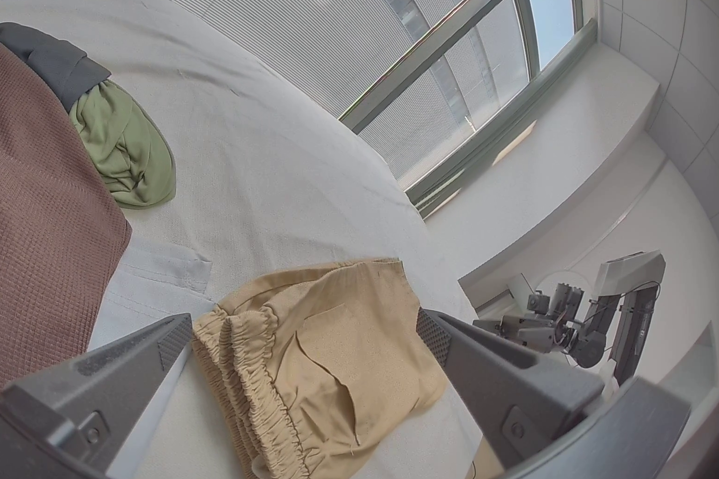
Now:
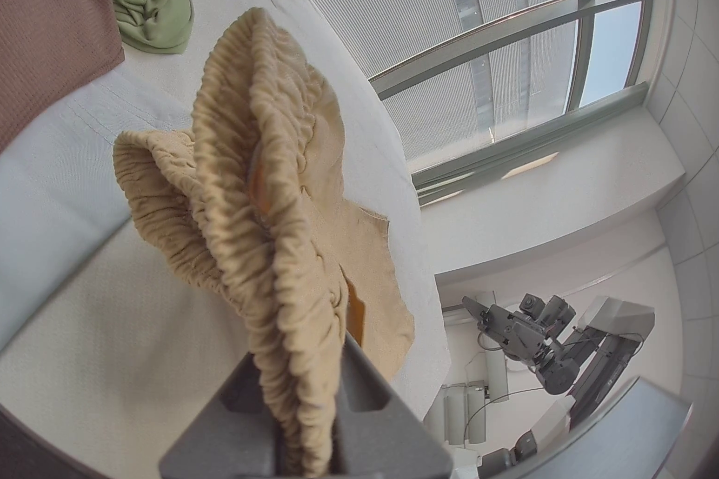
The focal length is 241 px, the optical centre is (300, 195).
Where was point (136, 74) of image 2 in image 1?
[145, 238]
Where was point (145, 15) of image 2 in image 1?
[134, 179]
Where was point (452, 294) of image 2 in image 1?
[482, 291]
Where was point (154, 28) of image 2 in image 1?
[146, 190]
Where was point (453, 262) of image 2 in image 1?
[472, 261]
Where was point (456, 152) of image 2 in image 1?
[442, 155]
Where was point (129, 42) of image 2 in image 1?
[128, 207]
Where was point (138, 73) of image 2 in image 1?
[147, 236]
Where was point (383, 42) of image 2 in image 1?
[343, 79]
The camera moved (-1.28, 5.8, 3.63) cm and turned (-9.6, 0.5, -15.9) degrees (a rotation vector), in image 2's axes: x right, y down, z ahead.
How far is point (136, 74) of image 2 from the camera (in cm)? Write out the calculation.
In image 1: (145, 238)
Lens distortion: too large to triangulate
Estimated depth ≈ 14.6 cm
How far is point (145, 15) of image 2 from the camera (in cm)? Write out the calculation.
In image 1: (134, 179)
Lens distortion: too large to triangulate
Estimated depth ≈ 14.3 cm
